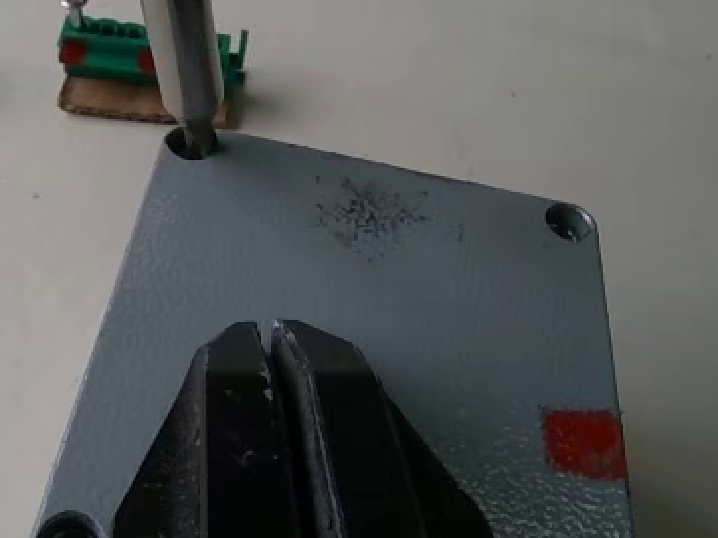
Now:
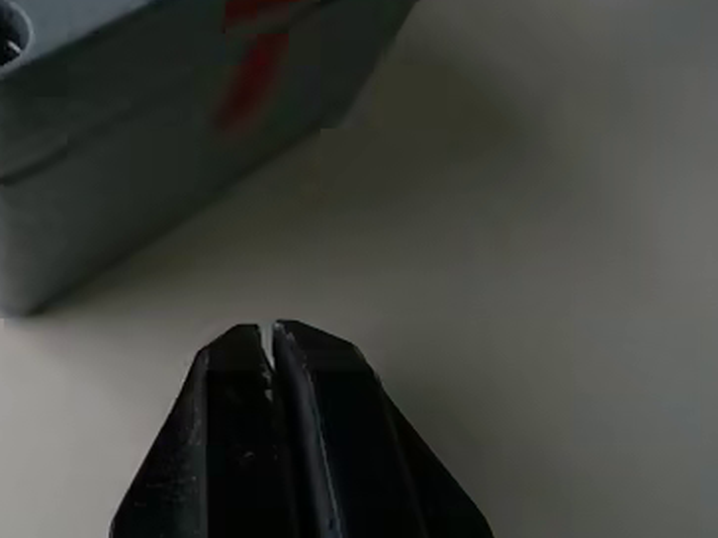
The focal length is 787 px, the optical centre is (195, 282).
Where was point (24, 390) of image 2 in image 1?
out of view
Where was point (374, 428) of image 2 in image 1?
on the gripper
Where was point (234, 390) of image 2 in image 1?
on the gripper
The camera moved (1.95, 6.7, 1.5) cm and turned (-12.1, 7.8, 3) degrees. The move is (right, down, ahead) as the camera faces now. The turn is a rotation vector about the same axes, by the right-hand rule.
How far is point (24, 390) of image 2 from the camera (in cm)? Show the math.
In image 1: out of view, so can't triangulate
Estimated depth ≈ 11.6 cm
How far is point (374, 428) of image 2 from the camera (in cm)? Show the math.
In image 1: it moves with the camera, so can't triangulate
Estimated depth ≈ 6.8 cm
